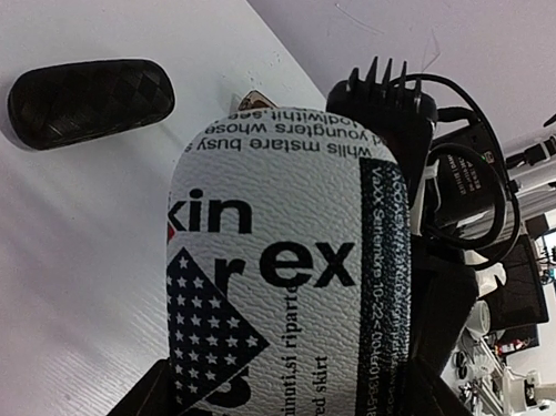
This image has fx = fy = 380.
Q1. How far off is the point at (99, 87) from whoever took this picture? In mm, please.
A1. 269 mm

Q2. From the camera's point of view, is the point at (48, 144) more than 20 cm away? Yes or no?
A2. Yes

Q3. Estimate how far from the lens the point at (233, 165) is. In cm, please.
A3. 8.3 cm

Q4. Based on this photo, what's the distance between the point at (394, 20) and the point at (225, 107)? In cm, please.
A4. 35.3 cm

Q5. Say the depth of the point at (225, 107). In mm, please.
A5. 440 mm

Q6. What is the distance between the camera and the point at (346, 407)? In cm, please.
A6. 8.1 cm

